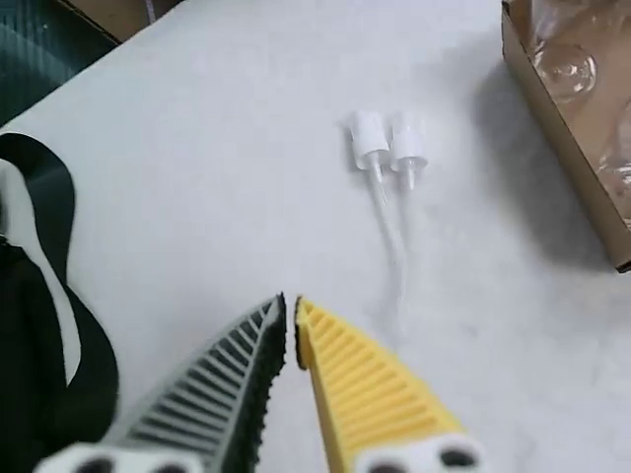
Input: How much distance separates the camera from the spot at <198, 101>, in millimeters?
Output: Roughly 412 millimeters.
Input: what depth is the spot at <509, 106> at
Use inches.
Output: Roughly 11.2 inches.
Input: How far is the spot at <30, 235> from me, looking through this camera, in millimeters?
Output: Roughly 453 millimeters.
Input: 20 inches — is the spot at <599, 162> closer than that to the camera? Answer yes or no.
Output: Yes.
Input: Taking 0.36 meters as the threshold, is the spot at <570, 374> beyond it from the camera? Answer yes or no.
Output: No.
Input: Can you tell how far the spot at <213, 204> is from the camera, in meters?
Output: Roughly 0.376 meters.
